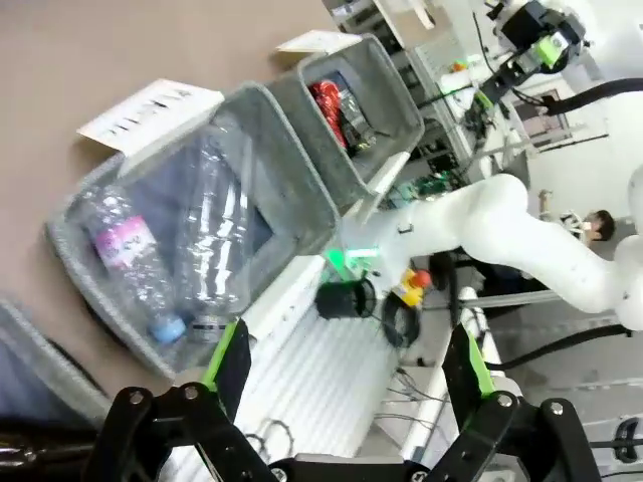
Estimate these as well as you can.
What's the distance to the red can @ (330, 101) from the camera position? Approximately 57.6 centimeters.
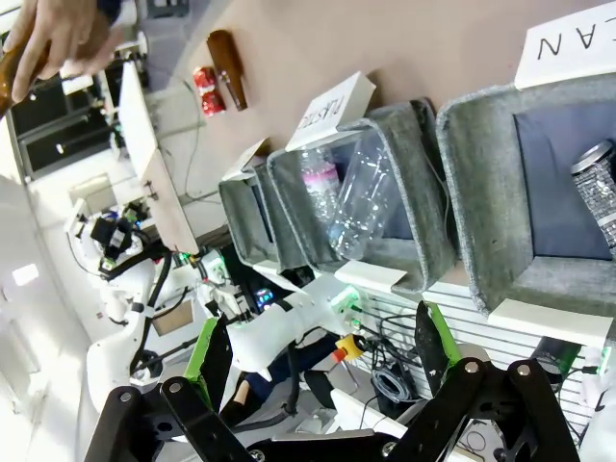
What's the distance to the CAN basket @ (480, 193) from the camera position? Approximately 33.2 centimeters.
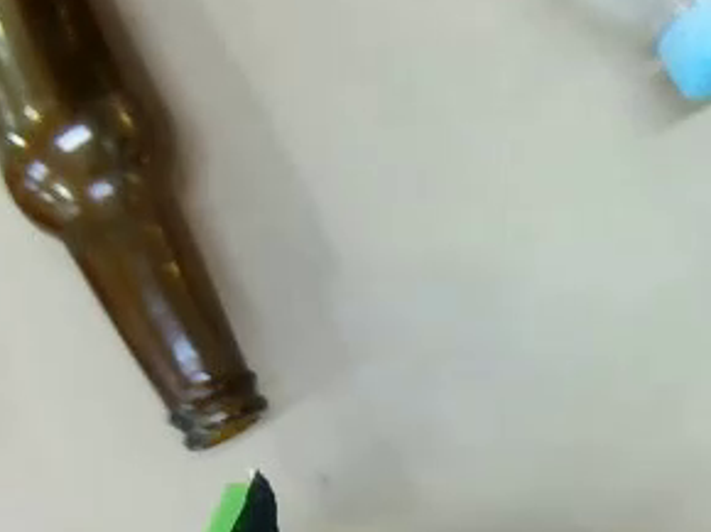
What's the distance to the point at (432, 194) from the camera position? Approximately 25.7 centimeters.
